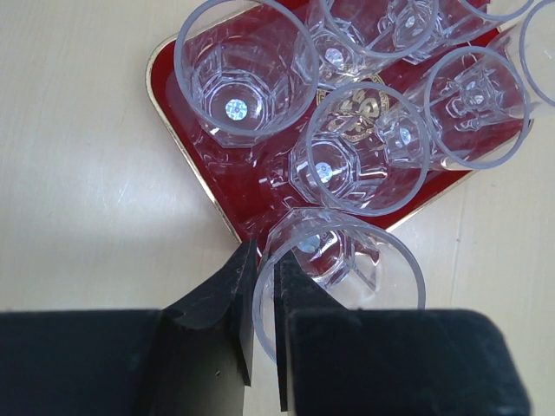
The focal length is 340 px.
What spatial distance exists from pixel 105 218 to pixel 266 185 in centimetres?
9.8

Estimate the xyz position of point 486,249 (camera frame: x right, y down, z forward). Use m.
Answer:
(0.156, 0.027, 0.254)

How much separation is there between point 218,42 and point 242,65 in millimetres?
19

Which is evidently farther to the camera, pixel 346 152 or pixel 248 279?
pixel 346 152

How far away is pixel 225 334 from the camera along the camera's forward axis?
0.061 m

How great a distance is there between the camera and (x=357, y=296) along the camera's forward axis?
19.7cm

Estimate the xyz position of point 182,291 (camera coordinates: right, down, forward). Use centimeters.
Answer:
(-5.9, 4.8, 20.6)

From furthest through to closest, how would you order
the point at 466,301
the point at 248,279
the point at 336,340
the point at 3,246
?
the point at 466,301
the point at 3,246
the point at 248,279
the point at 336,340

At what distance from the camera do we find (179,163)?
0.208 m

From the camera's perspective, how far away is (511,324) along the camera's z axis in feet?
0.842

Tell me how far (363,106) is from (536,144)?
0.505 feet

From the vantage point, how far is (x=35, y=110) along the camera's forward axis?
19.1 centimetres

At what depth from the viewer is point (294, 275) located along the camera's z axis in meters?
0.103

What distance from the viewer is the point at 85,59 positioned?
0.198 meters

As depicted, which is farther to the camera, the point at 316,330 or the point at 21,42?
the point at 21,42

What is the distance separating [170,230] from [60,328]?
0.178 m

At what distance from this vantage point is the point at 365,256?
19.8 cm

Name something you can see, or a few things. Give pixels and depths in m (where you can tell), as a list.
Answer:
- tray (176, 97)
- gold emblem (368, 106): 0.229 m
